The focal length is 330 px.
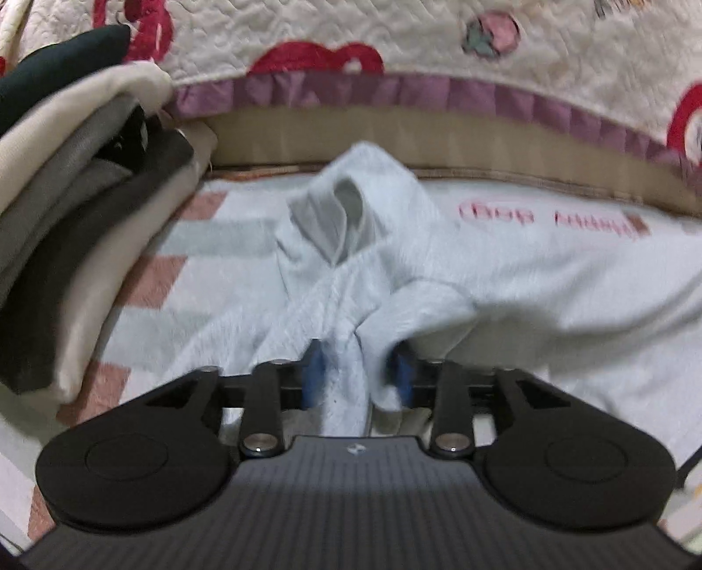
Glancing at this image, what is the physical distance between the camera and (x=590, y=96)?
0.317 metres

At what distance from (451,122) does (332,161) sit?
0.175 m

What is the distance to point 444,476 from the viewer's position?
5.0 centimetres

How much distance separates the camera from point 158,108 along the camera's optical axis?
303mm

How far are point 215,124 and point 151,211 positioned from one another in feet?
0.599

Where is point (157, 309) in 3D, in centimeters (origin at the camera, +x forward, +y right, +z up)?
(25.2, -17.2, -3.3)

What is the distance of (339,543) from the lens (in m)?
0.036

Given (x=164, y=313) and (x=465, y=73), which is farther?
(x=465, y=73)

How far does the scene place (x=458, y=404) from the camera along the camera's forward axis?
7.5 centimetres

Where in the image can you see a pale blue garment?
(360, 246)

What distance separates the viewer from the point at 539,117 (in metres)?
0.355

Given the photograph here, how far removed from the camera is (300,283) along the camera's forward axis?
0.241m

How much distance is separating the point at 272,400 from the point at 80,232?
25.0 cm

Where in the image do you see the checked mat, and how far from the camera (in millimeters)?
[241,237], 324 millimeters

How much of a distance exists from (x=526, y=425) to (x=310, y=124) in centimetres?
43.0

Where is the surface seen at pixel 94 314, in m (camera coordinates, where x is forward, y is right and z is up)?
(0.215, -0.221, -0.037)

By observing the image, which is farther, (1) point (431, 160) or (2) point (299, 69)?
(1) point (431, 160)

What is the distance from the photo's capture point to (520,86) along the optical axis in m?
0.333

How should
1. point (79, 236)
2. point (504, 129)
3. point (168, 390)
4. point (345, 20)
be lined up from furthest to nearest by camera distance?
point (504, 129), point (345, 20), point (79, 236), point (168, 390)
